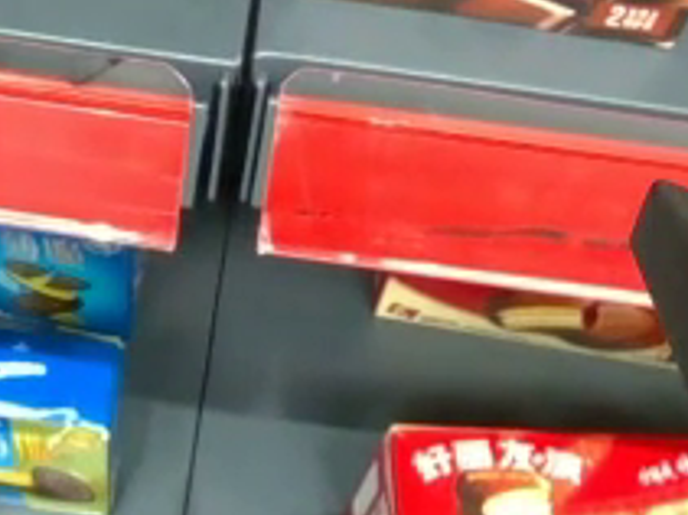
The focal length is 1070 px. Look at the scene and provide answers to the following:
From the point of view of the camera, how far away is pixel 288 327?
2.206ft

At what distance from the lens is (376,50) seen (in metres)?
0.25

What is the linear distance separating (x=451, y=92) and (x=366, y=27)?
0.03 meters

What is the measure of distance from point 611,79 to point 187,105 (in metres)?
0.10

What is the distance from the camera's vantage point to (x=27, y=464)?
530mm

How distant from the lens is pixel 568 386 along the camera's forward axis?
68.3 centimetres

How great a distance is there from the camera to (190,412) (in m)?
0.63

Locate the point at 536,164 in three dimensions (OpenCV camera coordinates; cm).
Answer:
(4.2, -2.1, 25.3)

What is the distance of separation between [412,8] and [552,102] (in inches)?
1.54

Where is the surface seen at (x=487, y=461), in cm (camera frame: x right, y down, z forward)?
(6.6, 9.9, 53.8)

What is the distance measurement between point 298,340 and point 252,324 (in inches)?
1.18

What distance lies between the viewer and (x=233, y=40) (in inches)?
9.80

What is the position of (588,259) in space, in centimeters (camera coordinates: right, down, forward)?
(5.6, 0.0, 26.6)

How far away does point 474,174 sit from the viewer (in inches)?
9.99

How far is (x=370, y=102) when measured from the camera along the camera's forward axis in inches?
9.86

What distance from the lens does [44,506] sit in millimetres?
576
